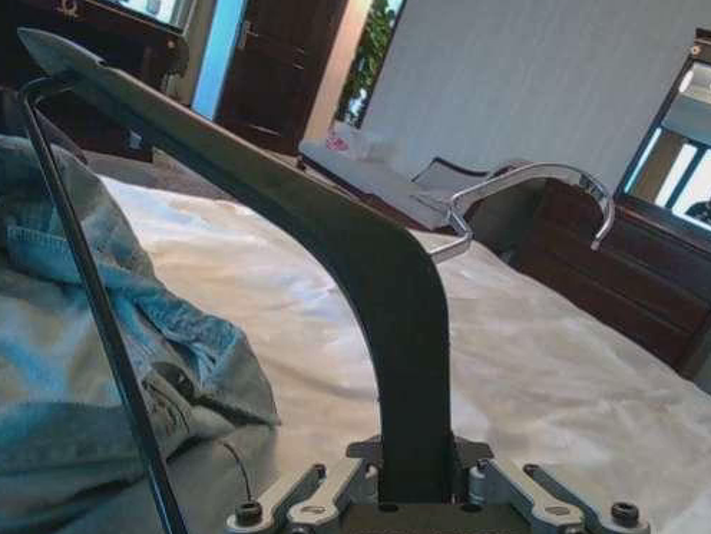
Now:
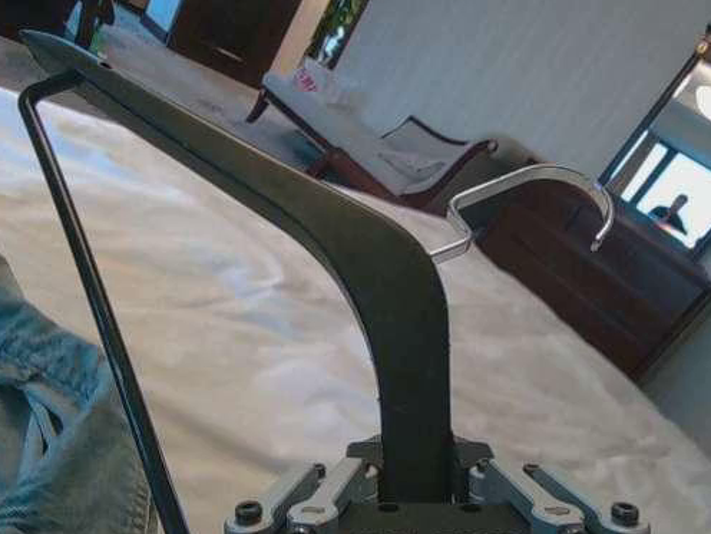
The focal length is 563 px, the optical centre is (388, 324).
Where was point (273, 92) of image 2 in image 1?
[308, 157]
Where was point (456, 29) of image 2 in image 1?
[466, 73]
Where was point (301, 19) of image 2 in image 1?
[326, 88]
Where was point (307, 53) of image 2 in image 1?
[335, 118]
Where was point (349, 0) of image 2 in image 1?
[366, 64]
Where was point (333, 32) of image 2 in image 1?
[356, 94]
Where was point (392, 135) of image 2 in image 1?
[421, 177]
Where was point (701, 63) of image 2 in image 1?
[696, 65]
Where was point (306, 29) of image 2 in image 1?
[331, 96]
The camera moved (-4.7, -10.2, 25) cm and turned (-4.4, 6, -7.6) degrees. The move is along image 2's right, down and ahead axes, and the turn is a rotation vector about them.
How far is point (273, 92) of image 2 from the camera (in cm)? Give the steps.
In image 1: (308, 157)
Lens distortion: small
Corrected for the turn = (308, 157) rotated by (4.4, -6, 7.6) degrees = (271, 91)
Disparity in x = 271 − 273 = -2 px, too small to triangulate
Depth ≈ 382.1 cm
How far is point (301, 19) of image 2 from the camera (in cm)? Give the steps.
In image 1: (326, 88)
Lens distortion: small
Corrected for the turn = (326, 88) rotated by (4.4, -6, 7.6) degrees = (299, 21)
Disparity in x = 299 − 301 = -2 px, too small to triangulate
Depth ≈ 498.5 cm
